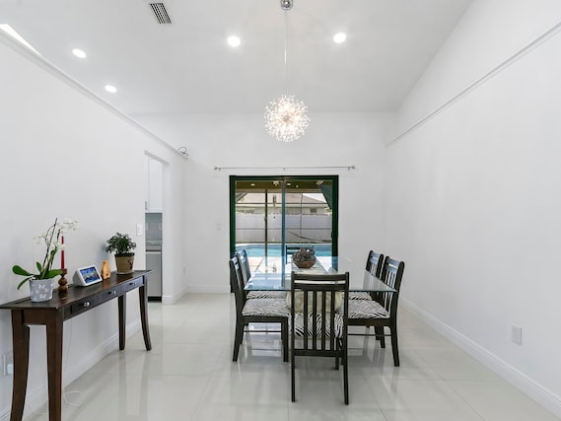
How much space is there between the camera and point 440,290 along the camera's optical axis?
3478 mm

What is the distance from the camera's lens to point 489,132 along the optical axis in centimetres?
271

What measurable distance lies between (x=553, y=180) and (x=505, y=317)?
46.0 inches

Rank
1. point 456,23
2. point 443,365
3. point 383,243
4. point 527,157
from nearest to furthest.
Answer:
point 527,157
point 443,365
point 456,23
point 383,243

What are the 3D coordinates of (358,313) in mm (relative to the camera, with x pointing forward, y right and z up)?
(2681, 695, -914)

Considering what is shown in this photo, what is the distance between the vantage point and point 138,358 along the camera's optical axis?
2.85m

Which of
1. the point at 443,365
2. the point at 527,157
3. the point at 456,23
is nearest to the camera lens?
the point at 527,157

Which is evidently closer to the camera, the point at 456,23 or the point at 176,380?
the point at 176,380

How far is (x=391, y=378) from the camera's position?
2485 millimetres

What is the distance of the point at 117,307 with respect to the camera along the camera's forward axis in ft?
10.3

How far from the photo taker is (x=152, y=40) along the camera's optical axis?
3.63m

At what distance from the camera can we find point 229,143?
525 cm

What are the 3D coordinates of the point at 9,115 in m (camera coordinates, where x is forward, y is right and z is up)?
(1.88, -1.67, 0.58)

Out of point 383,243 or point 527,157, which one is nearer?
point 527,157

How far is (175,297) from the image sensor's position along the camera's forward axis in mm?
4688

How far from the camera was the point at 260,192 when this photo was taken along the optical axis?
5419 millimetres

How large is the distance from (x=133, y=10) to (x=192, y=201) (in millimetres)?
2837

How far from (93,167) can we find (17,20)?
2.24 metres

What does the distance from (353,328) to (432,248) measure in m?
1.37

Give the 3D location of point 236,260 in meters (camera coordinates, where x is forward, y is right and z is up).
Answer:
(2.86, -0.42, -0.48)

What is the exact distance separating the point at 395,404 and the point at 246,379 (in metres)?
1.14

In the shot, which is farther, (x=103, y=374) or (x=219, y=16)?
(x=219, y=16)

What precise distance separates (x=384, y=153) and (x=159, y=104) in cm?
385
